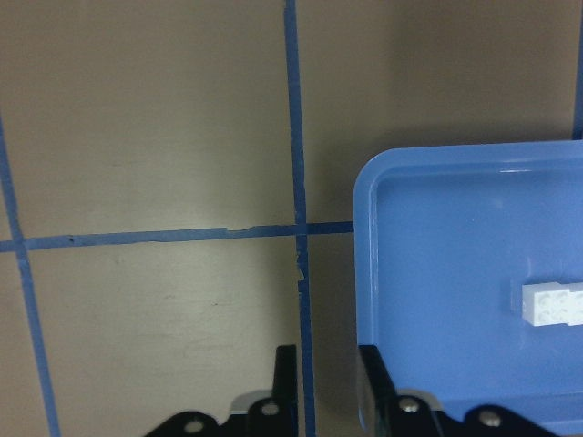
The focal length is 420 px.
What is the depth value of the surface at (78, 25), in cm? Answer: 32.9
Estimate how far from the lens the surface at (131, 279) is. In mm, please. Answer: 369
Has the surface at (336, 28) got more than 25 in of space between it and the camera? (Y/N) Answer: N
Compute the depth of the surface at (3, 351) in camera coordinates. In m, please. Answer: 0.377
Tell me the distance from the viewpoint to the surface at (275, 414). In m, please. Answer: 0.110
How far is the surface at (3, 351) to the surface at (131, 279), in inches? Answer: 5.4
